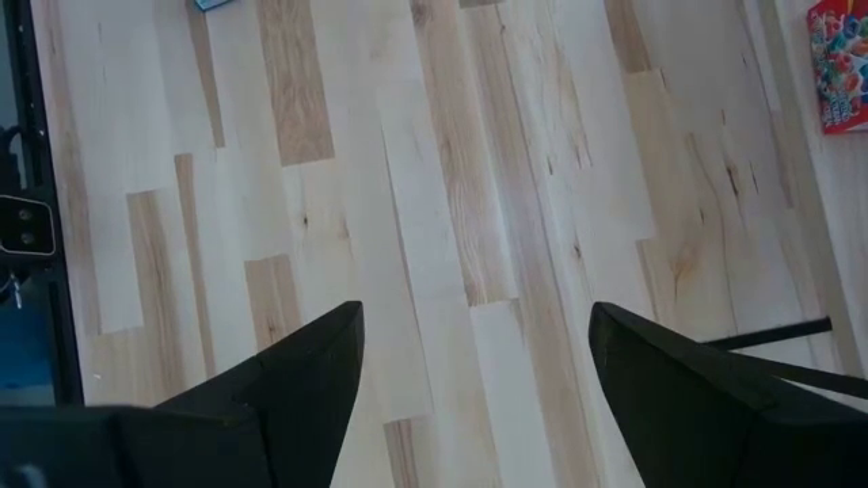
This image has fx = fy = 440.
(1) If the gripper moves 0.066 m in the direction it points, is it still short of the red box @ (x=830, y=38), or not? (Y/N)
Solution: Y
(2) lateral/vertical alignment correction for the red box
A rough figure will do. Answer in a sentence.
Solution: In the plane at right angles to the fingers, the tool must move to align with the red box by 0.20 m to the right and 0.08 m up.
